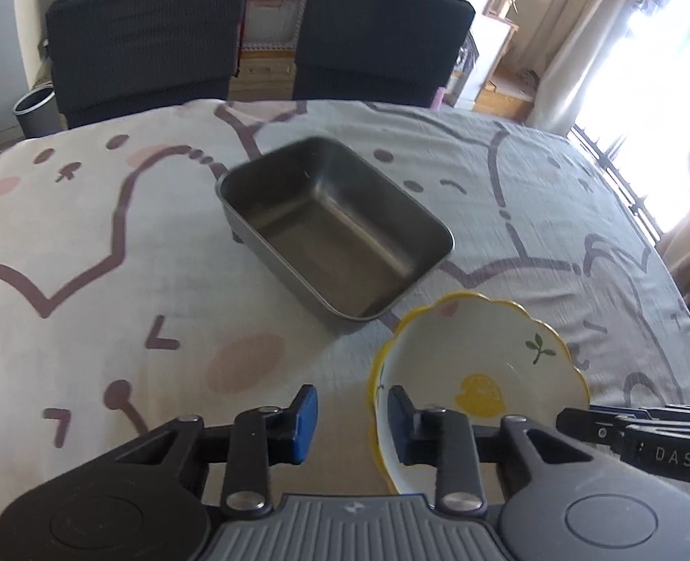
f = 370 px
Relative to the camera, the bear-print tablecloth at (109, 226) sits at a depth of 0.238 m.
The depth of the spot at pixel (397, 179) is 0.331 m.
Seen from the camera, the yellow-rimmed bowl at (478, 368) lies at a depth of 0.214 m.
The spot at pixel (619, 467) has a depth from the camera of 0.056 m.
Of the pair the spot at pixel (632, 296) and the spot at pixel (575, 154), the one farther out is the spot at pixel (575, 154).
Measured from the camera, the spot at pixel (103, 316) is 0.200 m away.
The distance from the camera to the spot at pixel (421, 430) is 0.094 m.
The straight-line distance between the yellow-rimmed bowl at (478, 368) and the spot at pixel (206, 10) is 0.737 m.
